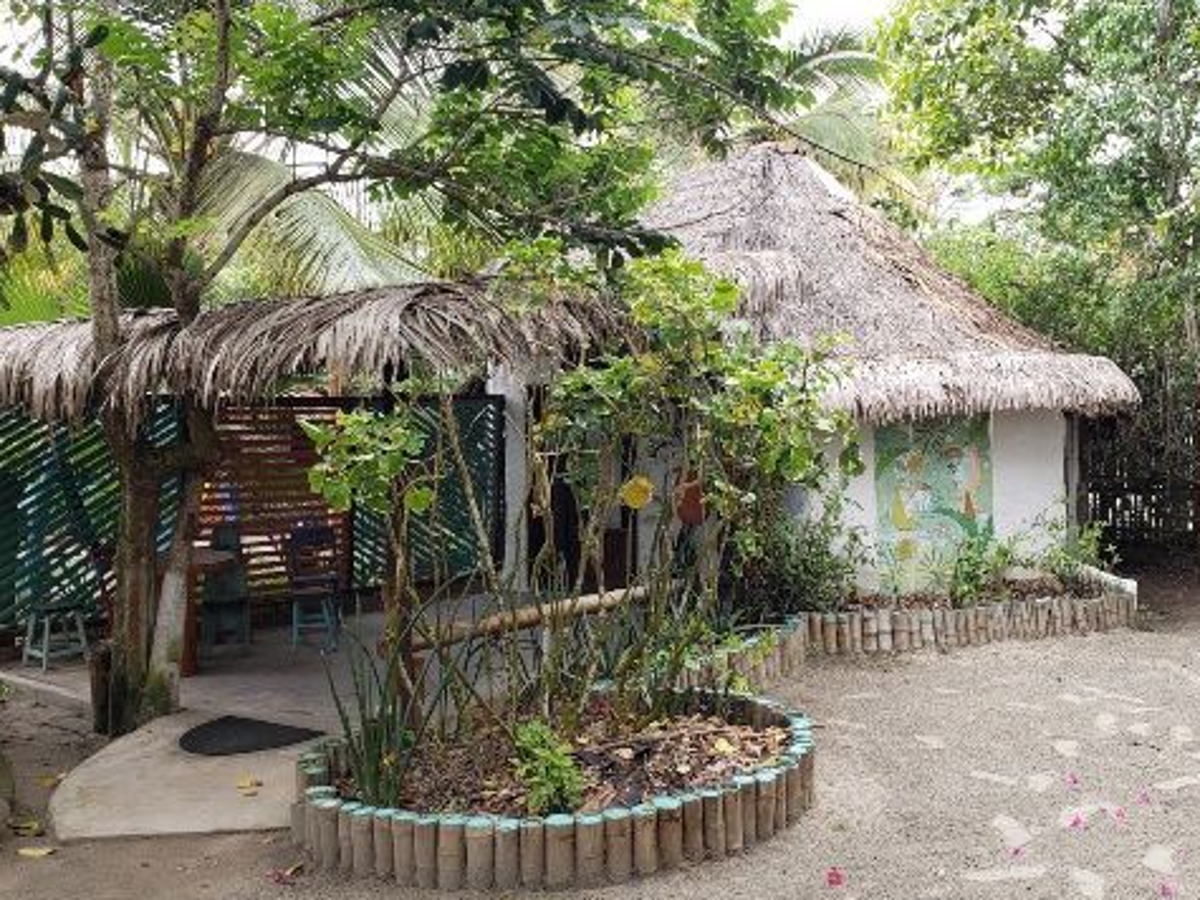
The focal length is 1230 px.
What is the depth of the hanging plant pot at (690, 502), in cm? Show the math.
Opposite edges: (689, 477), (692, 527)
Physical span ≈ 22.5 cm
Apparent span = sqrt((692 - 689)^2 + (527 - 477)^2) = 50 px
Distance = focal length * physical span / apparent span = 1230 * 22.5 / 50 = 553.5 cm
